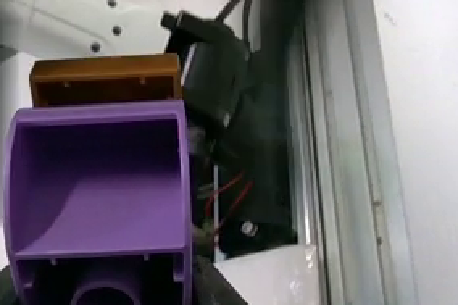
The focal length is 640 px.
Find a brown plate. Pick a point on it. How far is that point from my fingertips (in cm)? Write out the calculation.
Where the fingertips would meet: at (114, 267), depth ≈ 14.9 cm
Brown plate: at (105, 78), depth ≈ 13.0 cm
Forward = object depth - fingertip depth = 13.0 - 14.9 = -1.9 cm
Right of the fingertips ≈ -0.1 cm
Down from the fingertips ≈ -4.1 cm
Total distance = √(forward² + right² + down²) = √((-1.9)² + (-0.1)² + (-4.1)²) = 4.5 cm
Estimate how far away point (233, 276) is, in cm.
51.6
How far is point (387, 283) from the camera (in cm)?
43.8
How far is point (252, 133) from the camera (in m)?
0.509
